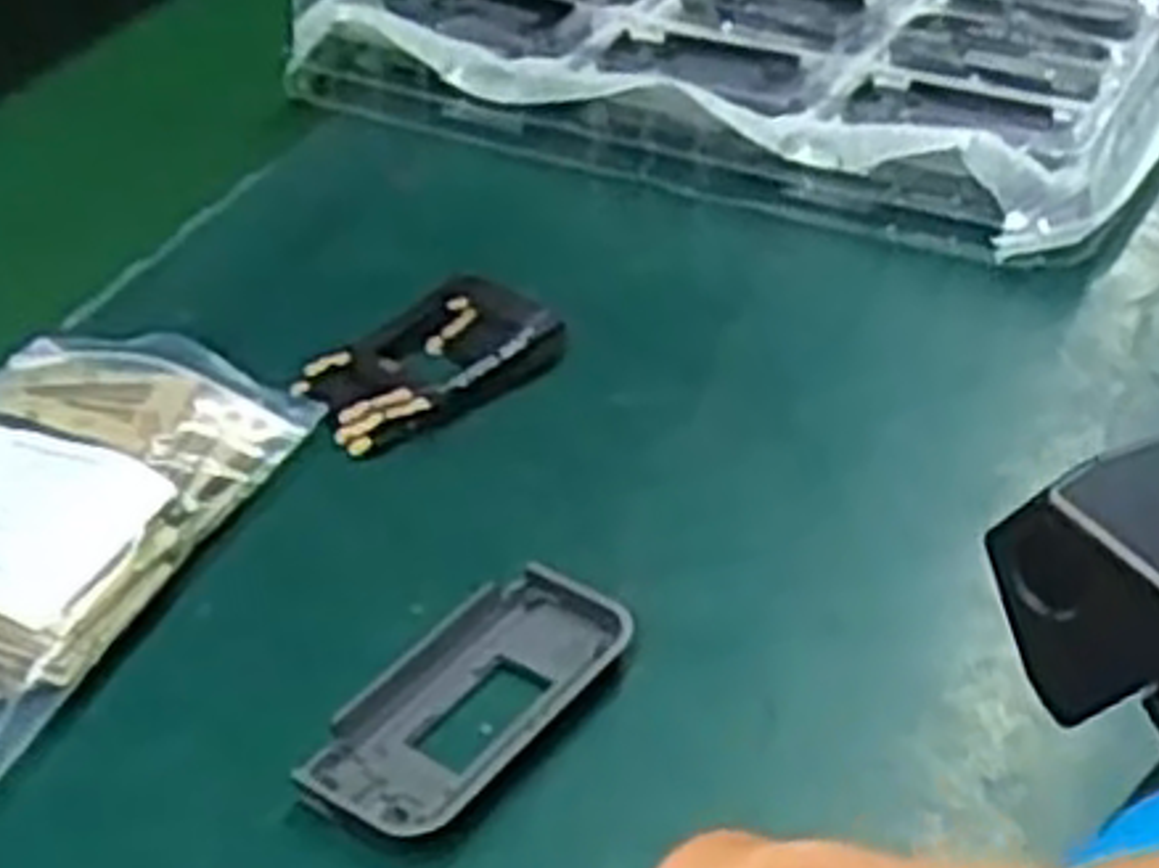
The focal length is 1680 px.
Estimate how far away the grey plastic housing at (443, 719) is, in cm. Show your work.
Endpoints: (345, 819), (584, 584)
Real size ≈ 7.3 cm
Size in the image = √((584 - 345)² + (819 - 584)²) = 335 px
Depth = focal length · real size / size in the image = 1680 · 7.3 / 335 = 36.6 cm
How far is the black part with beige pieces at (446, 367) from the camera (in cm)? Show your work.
Endpoints: (333, 442), (553, 312)
Real size ≈ 7.1 cm
Size in the image = √((553 - 333)² + (442 - 312)²) = 256 px
Depth = focal length · real size / size in the image = 1680 · 7.1 / 256 = 46.6 cm
